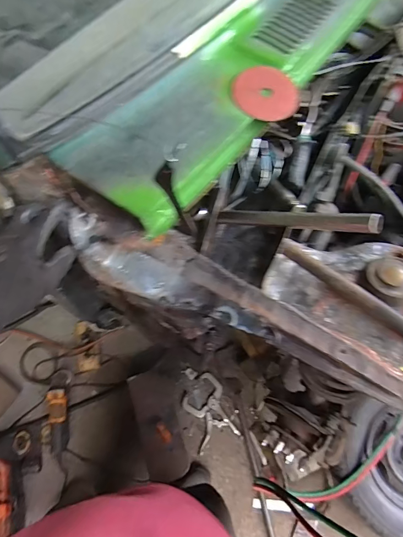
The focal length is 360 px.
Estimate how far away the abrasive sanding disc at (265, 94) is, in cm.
53.9
